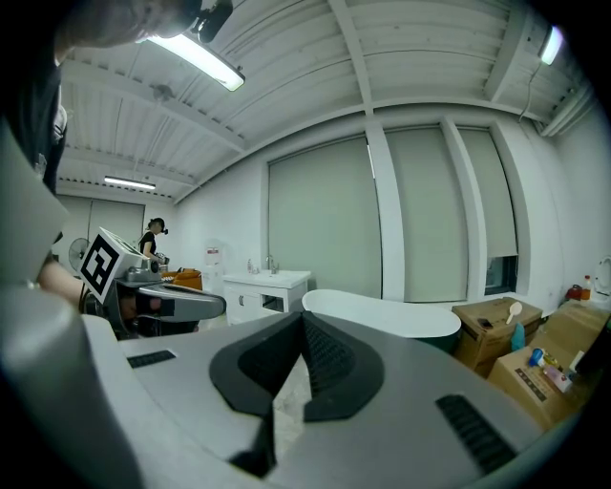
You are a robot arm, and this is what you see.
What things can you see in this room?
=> I can see a gripper, people, a white cabinet with a sink, a bathtub, cardboard boxes, a fan, window blinds and ceiling lights.
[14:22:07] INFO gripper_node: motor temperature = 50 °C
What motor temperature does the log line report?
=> The log line reports a motor temperature of 50 °C.
What distance is there between the tub at (382,312) and pixel (173,237)?
=> 18 ft or so.
Looking at this photo, what's the depth of the tub at (382,312)?
=> Its depth is about 4 ft.
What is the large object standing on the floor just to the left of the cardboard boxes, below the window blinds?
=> It is a bathtub that is white on the inside.
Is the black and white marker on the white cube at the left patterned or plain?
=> Patterned
